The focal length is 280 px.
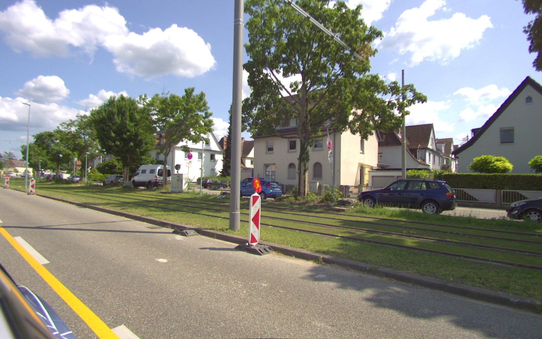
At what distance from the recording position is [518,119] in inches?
835

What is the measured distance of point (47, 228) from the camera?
7.82m

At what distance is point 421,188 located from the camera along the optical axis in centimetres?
1313

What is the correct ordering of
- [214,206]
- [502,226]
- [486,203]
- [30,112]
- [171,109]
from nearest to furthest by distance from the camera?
[502,226] < [214,206] < [486,203] < [171,109] < [30,112]

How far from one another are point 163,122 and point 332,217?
1976 centimetres

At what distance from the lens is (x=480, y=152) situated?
2265 cm

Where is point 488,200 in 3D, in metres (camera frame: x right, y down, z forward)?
(13.90, 1.93, 17.64)

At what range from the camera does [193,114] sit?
91.2 feet

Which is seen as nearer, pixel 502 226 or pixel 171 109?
pixel 502 226

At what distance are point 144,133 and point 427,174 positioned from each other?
95.0 ft

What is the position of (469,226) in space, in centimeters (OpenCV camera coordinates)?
(671, 188, 930)

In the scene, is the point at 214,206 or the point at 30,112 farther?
the point at 30,112

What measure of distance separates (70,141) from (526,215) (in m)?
57.8

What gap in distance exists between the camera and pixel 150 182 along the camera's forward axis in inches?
1211

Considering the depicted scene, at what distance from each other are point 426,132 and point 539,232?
132ft

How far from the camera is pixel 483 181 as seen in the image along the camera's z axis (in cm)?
1784

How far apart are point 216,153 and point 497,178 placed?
44884mm

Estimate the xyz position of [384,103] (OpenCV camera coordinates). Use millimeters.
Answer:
(6272, -3386, 15018)

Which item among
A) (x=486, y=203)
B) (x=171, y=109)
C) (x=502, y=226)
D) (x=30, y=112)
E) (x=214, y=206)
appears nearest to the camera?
(x=502, y=226)

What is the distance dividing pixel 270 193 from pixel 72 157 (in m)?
53.3

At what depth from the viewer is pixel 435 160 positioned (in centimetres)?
4706

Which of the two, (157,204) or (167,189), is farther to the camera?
(167,189)

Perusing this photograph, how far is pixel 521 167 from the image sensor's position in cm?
2100
